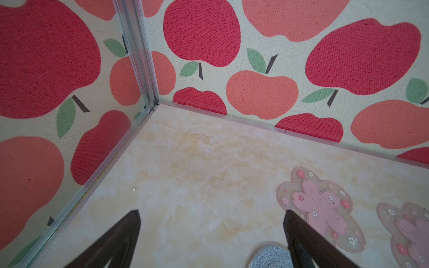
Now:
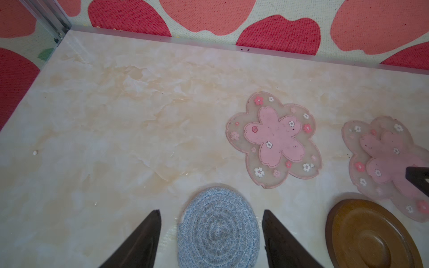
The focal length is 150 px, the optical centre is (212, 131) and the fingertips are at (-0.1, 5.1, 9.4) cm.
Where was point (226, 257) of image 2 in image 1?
out of view
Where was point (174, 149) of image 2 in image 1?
[236, 205]
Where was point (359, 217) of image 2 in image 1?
out of view
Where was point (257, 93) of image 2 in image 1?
[298, 168]
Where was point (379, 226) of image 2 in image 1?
out of view
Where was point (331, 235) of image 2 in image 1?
out of view
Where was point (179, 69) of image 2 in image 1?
[236, 141]
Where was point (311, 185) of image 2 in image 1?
[359, 259]
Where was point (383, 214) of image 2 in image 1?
out of view
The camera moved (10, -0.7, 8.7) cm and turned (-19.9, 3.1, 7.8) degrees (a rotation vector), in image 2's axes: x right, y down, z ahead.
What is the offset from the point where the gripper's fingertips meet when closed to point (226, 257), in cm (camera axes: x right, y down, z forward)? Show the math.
Match in image 1: out of view, so can't triangulate
Depth ≈ 18.4 cm
Right of the camera ≈ 1.8 cm
Down from the camera ≈ 14.5 cm
From the fingertips = (right, down, depth) - fingertips = (1.8, 14.5, 18.4) - (-0.1, 5.1, 9.4) = (1.9, 9.4, 9.0) cm
Between the fingers? no
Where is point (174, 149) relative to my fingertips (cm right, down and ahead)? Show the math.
Match in image 1: (236, 205)
Lens distortion: small
Without the rotation = (236, 205) rotated by (19.9, -3.1, -7.8) degrees = (231, 145)
Disparity in x = 231 - 174 = 57 px
Pixels from centre = 231 - 212 = 19 px
Depth = (focal length · move right - pixels from centre · move ahead) / disparity = (150 · 10 - 19 · 8.7) / 57 = (1500 - 165.3) / 57 = 1334.7 / 57 = 23.4 cm
Right of the camera = (x - centre x) · depth / focal length = (174 - 212) · 23.4 / 150 = -5.9 cm
Down from the camera = (y - centre y) · depth / focal length = (149 - 131) · 23.4 / 150 = 2.8 cm
From the fingertips = (right, down, depth) - fingertips = (-5.9, 2.8, 23.4) - (-0.1, 5.1, 9.4) = (-5.8, -2.3, 14.0) cm
Between the fingers? no
